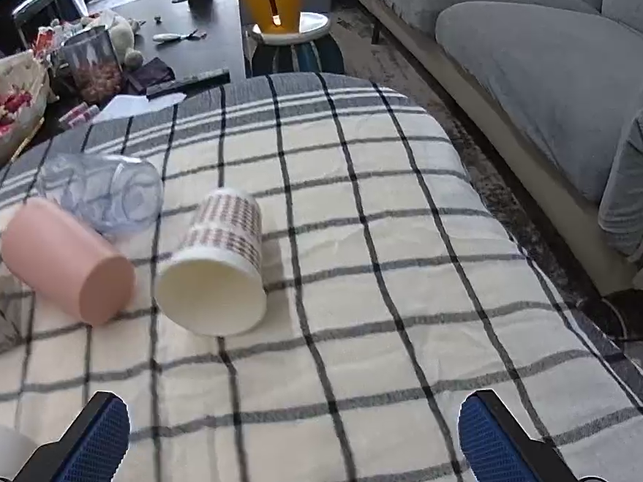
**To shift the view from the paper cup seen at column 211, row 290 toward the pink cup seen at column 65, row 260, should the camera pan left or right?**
left

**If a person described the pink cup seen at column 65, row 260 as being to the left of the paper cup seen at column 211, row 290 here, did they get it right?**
yes

